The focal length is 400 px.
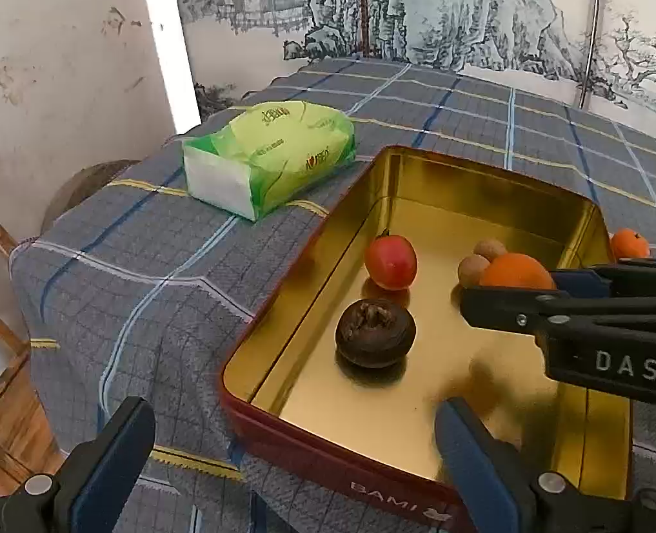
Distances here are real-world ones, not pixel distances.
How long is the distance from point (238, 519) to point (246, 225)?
0.686 feet

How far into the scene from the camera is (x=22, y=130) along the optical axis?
0.64m

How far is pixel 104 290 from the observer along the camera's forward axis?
0.25 metres

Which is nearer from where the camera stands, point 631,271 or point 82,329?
point 631,271

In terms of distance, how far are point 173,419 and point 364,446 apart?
0.342 feet

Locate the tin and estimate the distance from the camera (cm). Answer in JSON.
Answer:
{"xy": [460, 185], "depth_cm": 29.6}

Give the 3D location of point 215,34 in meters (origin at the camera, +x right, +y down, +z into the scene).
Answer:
(-0.273, -0.602, 0.866)

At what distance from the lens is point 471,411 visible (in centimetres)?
10.0

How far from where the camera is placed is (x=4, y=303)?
0.66 meters

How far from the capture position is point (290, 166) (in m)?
0.30

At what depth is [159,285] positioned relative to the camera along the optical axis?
9.72 inches

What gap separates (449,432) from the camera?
0.329ft

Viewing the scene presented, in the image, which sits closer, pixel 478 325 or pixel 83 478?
pixel 83 478

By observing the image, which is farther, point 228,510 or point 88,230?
point 88,230

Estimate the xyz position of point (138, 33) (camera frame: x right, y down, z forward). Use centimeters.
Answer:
(-48.6, -63.6, 83.9)

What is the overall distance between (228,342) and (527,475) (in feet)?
0.57

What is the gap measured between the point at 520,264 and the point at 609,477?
0.11m

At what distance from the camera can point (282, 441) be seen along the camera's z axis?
0.453 ft
